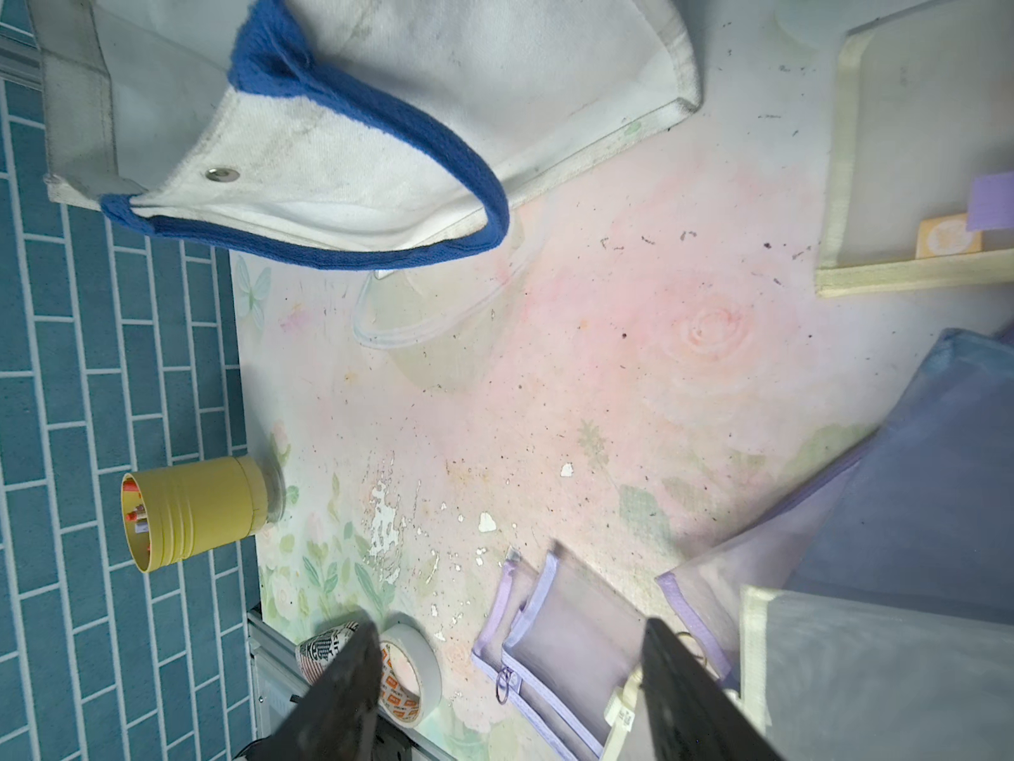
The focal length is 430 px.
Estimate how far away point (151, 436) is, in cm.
61.9
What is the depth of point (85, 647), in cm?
56.6
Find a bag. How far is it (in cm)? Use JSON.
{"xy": [348, 141], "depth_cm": 18.2}
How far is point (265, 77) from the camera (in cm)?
13.1
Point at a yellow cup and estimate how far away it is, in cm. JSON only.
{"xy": [205, 503], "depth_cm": 53.3}
